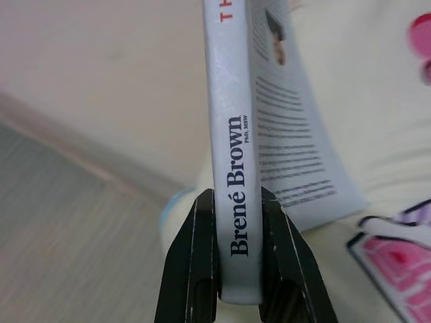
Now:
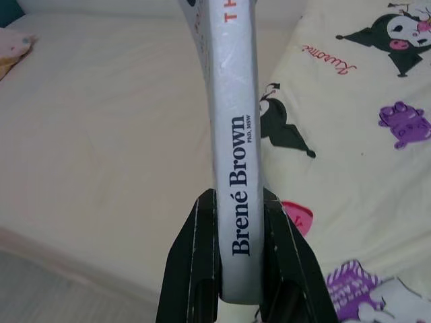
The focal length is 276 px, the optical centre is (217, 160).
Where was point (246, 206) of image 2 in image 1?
moved
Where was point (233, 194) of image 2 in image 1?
moved
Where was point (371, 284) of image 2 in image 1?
out of view
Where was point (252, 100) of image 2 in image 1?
moved
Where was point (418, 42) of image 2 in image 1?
out of view
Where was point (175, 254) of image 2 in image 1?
on the gripper
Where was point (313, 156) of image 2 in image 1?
out of view
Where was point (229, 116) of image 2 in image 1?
moved
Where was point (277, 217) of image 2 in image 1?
on the gripper
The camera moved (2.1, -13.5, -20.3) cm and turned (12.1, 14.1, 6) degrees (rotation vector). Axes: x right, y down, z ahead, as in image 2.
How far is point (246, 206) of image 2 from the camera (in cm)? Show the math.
Match in image 1: it moved, so can't triangulate
Estimated depth ≈ 7.2 cm
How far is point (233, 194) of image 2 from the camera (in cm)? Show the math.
Match in image 1: it moved, so can't triangulate
Estimated depth ≈ 7.2 cm
